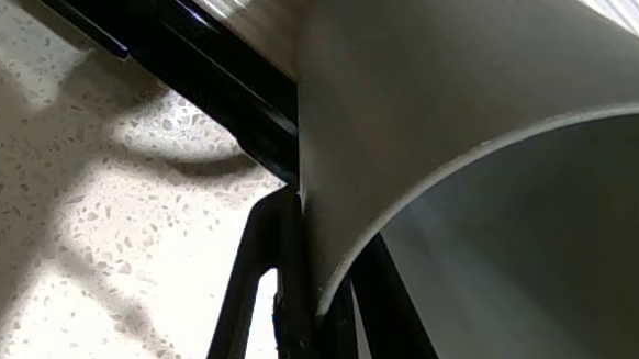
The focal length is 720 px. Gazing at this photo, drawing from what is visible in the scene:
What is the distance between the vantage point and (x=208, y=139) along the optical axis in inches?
10.59

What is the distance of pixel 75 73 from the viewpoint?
24.9cm

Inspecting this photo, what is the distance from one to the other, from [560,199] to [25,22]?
0.180 metres

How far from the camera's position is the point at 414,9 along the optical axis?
134 millimetres

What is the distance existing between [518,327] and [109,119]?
0.535 ft

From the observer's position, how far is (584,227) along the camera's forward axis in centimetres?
16.0

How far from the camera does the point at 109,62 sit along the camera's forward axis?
251 millimetres

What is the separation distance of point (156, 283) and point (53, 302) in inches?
1.66

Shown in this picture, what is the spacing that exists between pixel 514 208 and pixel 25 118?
0.561 ft

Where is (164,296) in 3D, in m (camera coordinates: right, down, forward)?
(-0.064, 0.048, 0.287)

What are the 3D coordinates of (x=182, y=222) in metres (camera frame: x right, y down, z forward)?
(-0.054, 0.017, 0.278)

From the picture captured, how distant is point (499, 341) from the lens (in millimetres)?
163

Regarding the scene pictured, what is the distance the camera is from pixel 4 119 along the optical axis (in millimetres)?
248

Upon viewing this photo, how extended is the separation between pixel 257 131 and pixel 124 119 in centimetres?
7.2

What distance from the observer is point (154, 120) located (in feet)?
0.857

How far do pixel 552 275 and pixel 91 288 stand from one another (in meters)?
0.185

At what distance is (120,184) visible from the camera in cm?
26.7

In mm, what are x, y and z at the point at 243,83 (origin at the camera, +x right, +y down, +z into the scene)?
(-21, -26, 197)
